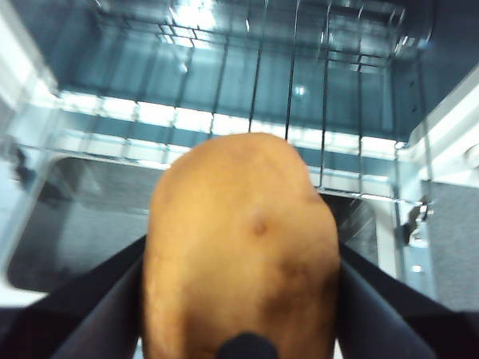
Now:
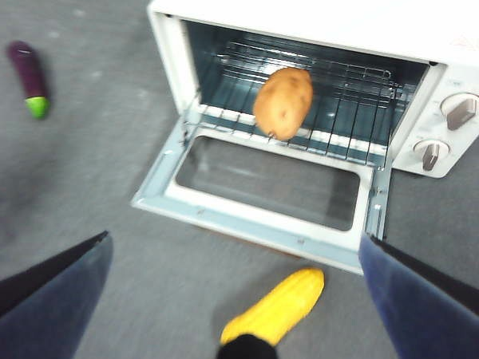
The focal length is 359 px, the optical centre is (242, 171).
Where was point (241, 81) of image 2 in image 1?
[135, 38]
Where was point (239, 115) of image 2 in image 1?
[137, 107]
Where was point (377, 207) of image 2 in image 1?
[416, 269]
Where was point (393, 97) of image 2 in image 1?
[400, 55]
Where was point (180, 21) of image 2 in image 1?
out of view
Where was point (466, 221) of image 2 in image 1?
out of view
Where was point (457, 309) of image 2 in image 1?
on the gripper
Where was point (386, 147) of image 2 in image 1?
[417, 151]
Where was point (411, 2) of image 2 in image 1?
out of view
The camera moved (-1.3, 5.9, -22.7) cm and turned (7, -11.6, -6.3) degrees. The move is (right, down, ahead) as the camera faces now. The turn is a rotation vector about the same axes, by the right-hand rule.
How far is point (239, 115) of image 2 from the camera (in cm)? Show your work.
In image 1: (137, 107)
Lens distortion: small
With the camera's turn undone = (137, 107) rotated by (-7, 11.6, 6.3) degrees = (218, 146)
Disparity in y = 146 - 115 = 31 px
Pixels from centre = 146 - 171 = -25 px
Depth = (focal length × move down - pixels from centre × move ahead) / disparity = (359 × 5.9 - (-25) × (-22.7)) / 31 = (2118.1 - 567.5) / 31 = 1550.6 / 31 = 50.0 cm
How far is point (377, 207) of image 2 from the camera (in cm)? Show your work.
In image 1: (416, 269)
Lens distortion: small
With the camera's turn undone = (416, 269) rotated by (-7, 11.6, 6.3) degrees = (512, 362)
Disparity in y = 362 - 207 = 155 px
Pixels from centre = 362 - 171 = 191 px
Depth = (focal length × move down - pixels from centre × move ahead) / disparity = (359 × 5.9 - 191 × (-22.7)) / 155 = (2118.1 - (-4335.7)) / 155 = 6453.8 / 155 = 41.6 cm
